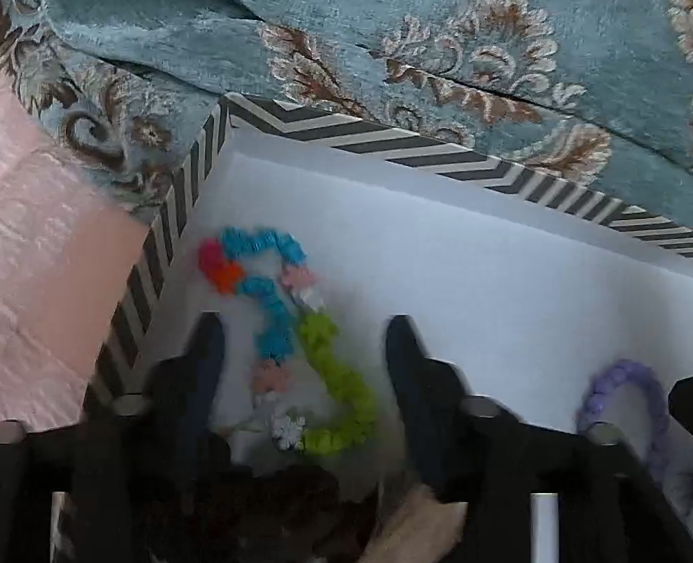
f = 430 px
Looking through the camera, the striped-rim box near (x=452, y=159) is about 6.2 in away.
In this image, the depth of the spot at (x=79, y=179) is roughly 6.2 in.
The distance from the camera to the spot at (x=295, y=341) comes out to 5.8 in.
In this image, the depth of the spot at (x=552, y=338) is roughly 6.7 in.
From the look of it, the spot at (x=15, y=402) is 4.7 in from the camera.
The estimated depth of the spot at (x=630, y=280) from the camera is 7.5 in.
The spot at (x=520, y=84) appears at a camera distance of 7.4 in.
